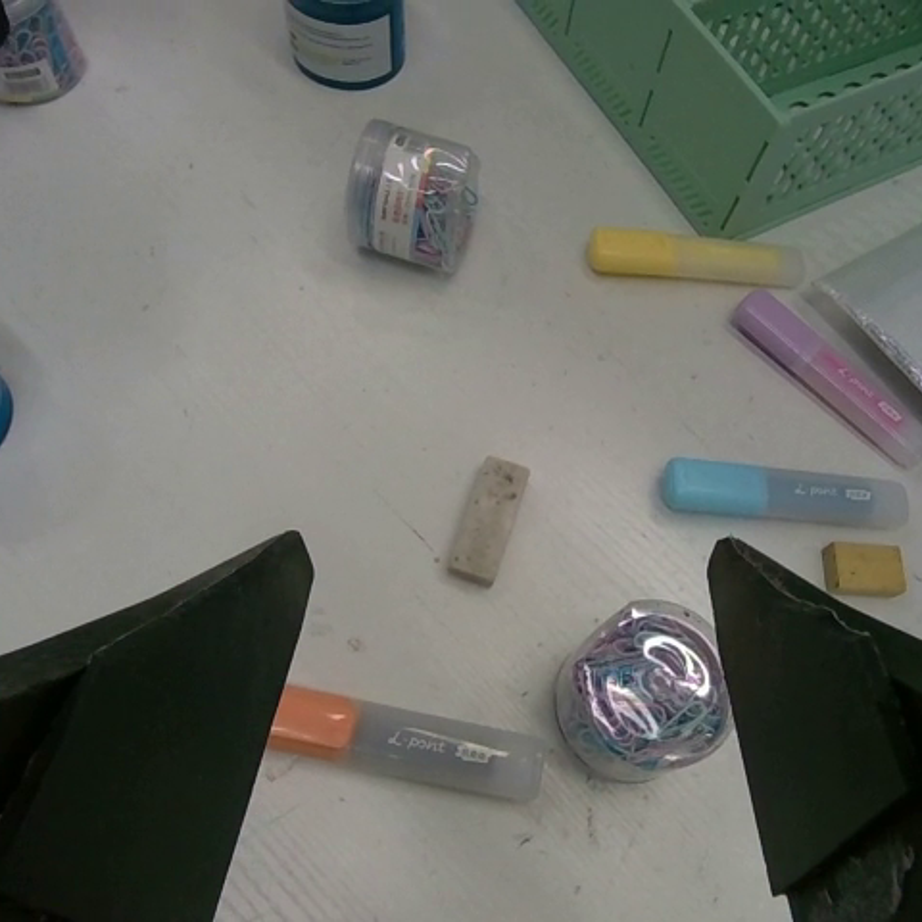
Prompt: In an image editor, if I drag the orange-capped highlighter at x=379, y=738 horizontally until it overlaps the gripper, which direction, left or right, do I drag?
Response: Right.

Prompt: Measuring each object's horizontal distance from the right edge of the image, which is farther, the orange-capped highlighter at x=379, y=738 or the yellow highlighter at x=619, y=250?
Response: The orange-capped highlighter.

